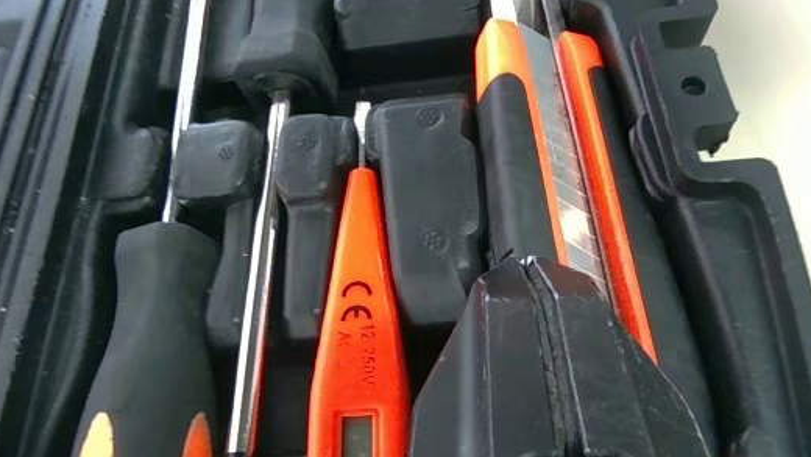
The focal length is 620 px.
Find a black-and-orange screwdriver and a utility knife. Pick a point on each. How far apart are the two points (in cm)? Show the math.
Black-and-orange screwdriver: pixel (136, 451), depth ≈ 10.4 cm
Utility knife: pixel (527, 123), depth ≈ 12.4 cm
Gap across the image ≈ 9.1 cm
Depth gap = 12.4 − 10.4 = 2.0 cm
Distance = √(gap across the image² + depth gap²) = √(9.1² + 2.0²) = 9.3 cm
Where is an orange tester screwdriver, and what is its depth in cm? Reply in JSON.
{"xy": [354, 418], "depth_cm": 10.6}
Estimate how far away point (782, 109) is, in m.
0.149
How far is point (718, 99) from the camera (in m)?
0.118
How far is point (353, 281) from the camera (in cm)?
11.7
